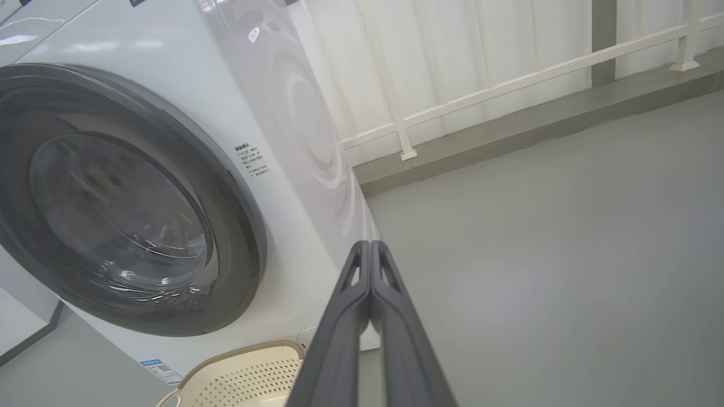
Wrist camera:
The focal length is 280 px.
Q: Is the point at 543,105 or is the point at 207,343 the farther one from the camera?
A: the point at 543,105
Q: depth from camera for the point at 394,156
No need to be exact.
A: 56 in
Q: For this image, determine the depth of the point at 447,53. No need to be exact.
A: 48 in
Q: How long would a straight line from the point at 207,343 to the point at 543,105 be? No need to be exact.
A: 62 in
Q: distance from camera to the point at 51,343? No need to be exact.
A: 47 in
